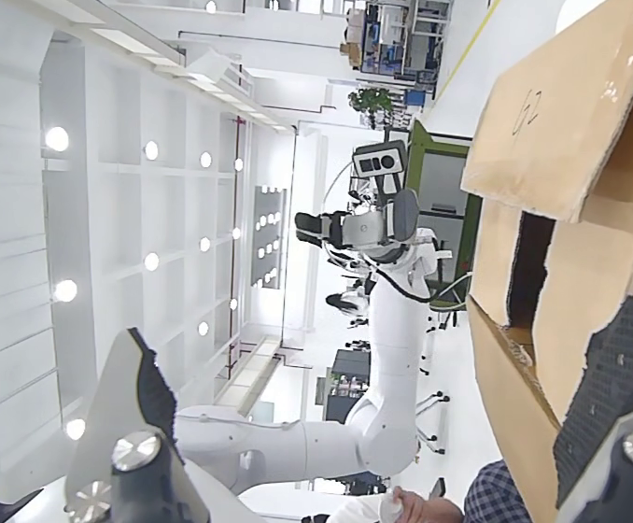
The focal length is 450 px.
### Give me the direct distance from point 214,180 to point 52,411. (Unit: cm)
379.2 centimeters

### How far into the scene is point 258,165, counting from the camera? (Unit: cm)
About 738.2 centimeters from the camera.

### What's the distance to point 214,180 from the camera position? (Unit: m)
Roughly 7.202 meters from the viewpoint.

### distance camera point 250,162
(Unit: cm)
It's about 742.1 centimeters away.

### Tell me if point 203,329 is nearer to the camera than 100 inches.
no

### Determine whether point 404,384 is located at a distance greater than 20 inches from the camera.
yes

